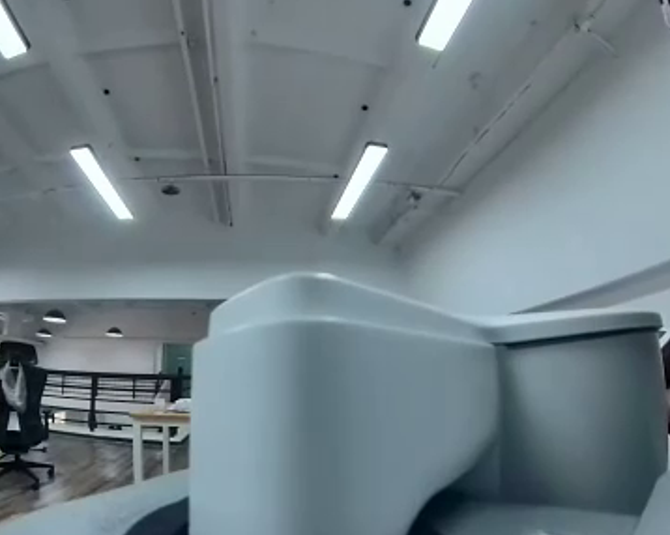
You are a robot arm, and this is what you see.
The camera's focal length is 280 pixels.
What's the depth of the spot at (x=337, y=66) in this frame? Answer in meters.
2.20

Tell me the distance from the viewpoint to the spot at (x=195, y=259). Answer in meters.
3.81

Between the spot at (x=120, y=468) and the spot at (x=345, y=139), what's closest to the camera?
spot at (x=120, y=468)

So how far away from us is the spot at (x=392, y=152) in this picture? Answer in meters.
3.14

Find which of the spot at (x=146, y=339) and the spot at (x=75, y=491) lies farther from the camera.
spot at (x=146, y=339)

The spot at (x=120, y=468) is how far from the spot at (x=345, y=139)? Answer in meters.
3.98

